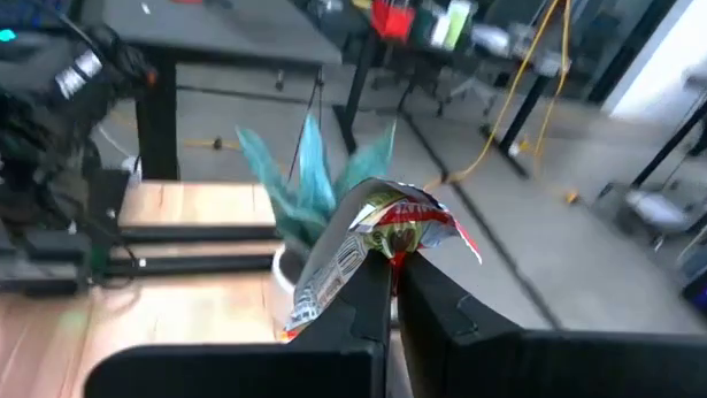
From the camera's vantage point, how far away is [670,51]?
3.842 m

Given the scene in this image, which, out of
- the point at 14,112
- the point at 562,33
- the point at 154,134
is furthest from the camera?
the point at 562,33

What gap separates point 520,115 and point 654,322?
1.633 metres

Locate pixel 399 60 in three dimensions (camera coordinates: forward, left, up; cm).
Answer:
(341.0, -41.9, 126.4)

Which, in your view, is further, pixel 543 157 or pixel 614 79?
pixel 614 79

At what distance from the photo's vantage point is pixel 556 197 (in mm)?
2743

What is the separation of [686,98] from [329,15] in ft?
12.868

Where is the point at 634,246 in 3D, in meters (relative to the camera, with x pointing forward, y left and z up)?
(2.480, -1.883, -0.321)

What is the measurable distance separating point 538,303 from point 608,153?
8.668 ft

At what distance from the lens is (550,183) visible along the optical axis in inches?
113.46

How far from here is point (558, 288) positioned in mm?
1966

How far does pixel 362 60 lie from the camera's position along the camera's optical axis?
2.454m

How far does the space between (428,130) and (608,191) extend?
5.095ft

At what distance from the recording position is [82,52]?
1.364 ft

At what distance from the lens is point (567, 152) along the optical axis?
11.183 ft

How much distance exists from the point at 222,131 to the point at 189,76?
2.470 ft

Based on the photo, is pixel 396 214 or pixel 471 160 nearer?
pixel 396 214

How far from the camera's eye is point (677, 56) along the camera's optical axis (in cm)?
384.5

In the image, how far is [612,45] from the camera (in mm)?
4019

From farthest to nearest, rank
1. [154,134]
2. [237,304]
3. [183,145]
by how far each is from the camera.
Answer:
[183,145]
[154,134]
[237,304]

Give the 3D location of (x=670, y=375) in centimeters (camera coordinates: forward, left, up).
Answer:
(3.5, -3.0, -1.7)

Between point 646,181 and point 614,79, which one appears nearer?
point 646,181

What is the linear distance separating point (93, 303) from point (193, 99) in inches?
92.69
